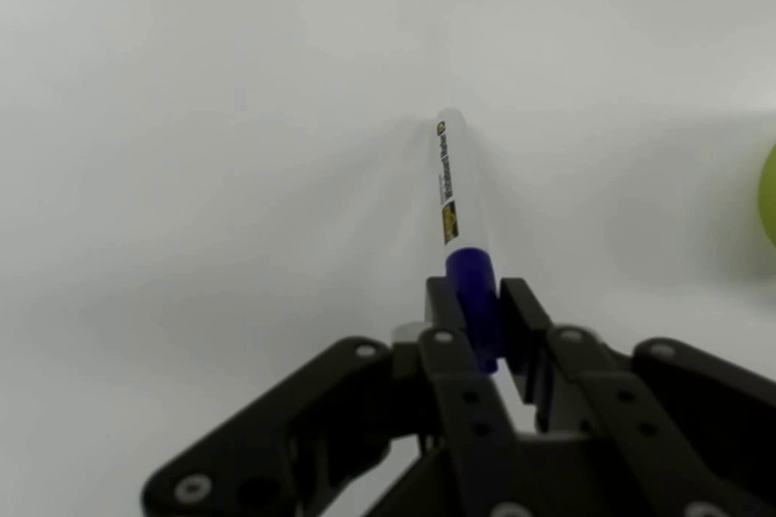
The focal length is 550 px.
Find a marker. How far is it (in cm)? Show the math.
Pixel: (469, 269)
Endpoints: (443, 244), (486, 238)
Size in pixels = √((486 - 443)² + (244 - 238)²) = 43 px
Actual size ≈ 1.4 cm
Distance from the camera = focal length × actual size / size in pixels = 550 × 1.4 / 43 = 17.9 cm
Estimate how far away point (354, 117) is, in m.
0.25
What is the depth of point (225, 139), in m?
0.25
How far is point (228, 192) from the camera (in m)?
0.26
